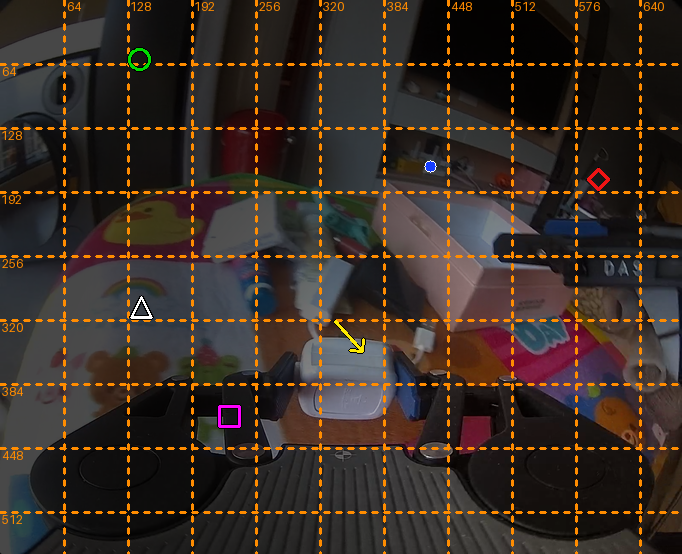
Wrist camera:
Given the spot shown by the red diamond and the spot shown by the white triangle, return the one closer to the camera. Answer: The spot shown by the white triangle.
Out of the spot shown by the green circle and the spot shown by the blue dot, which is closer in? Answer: The spot shown by the green circle.
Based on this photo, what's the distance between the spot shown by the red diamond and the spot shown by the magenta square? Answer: About 434.7 cm.
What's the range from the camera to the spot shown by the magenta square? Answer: About 7.2 cm.
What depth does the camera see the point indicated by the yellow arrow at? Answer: About 12.6 cm.
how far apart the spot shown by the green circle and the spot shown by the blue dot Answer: About 197.5 cm.
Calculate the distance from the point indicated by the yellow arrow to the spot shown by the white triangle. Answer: About 18.2 cm.
